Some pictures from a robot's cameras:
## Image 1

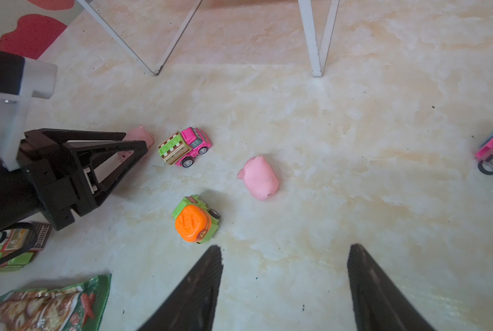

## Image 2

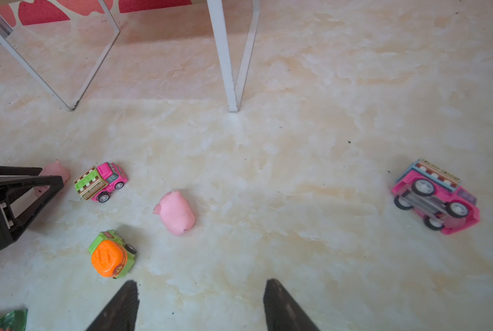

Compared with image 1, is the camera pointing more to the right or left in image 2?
right
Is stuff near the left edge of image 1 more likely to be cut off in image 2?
yes
